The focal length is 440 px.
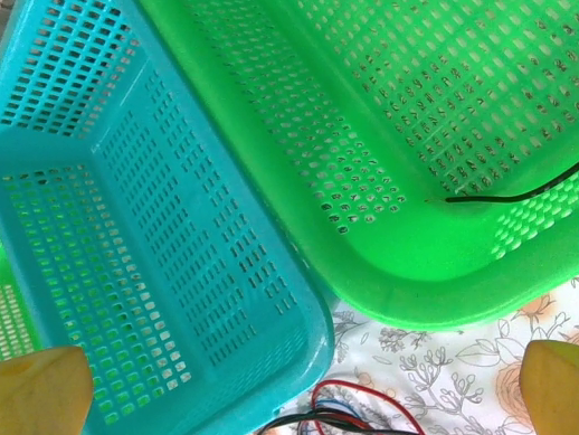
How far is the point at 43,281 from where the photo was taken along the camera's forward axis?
384 millimetres

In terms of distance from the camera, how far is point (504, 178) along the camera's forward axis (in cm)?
24.0

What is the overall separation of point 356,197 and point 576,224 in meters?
0.112

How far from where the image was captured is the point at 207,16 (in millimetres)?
265

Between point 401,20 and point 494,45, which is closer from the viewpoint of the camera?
point 494,45

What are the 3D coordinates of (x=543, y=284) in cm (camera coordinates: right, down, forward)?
(8.9, 2.4, 15.1)

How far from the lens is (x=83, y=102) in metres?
0.426

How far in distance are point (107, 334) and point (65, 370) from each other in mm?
331

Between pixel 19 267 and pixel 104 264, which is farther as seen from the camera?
pixel 104 264

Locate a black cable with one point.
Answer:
[554,182]

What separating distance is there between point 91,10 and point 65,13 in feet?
0.064

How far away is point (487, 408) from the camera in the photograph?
0.265 metres

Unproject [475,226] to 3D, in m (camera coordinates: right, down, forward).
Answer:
(0.103, 0.005, 0.239)

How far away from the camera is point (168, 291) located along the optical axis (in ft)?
1.397

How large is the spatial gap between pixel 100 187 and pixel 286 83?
280mm

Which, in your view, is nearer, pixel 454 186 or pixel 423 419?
pixel 454 186

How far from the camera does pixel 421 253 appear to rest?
219 mm

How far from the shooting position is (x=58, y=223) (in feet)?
1.378
